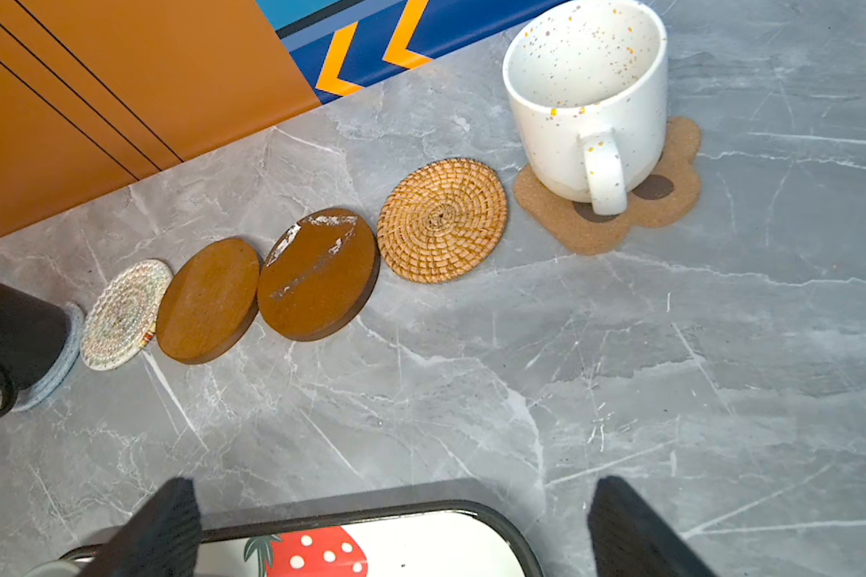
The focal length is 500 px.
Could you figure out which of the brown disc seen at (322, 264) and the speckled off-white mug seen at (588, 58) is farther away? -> the brown disc
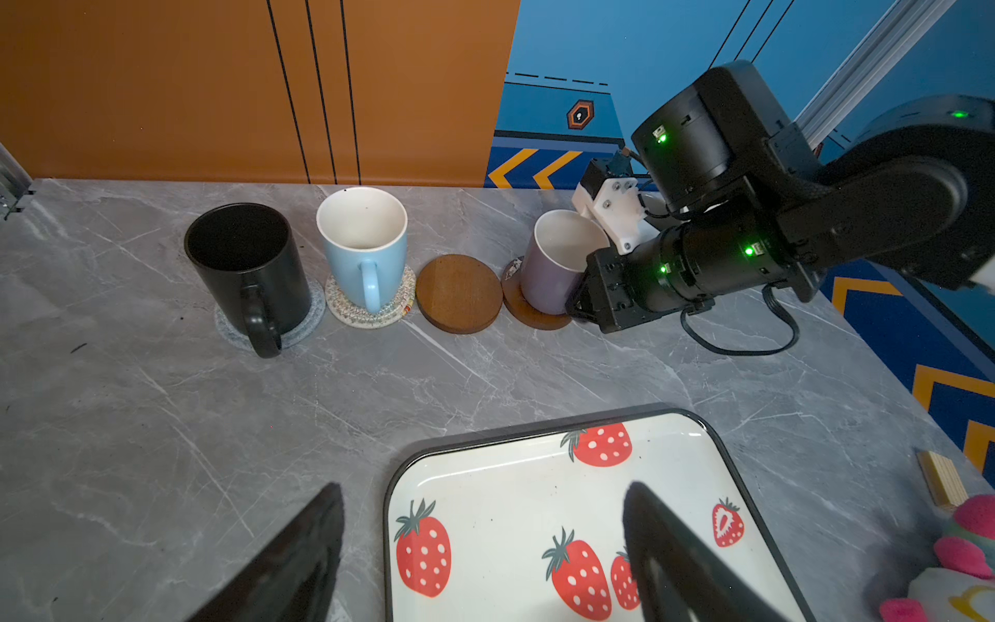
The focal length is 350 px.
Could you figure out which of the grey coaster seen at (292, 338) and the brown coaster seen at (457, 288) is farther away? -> the brown coaster
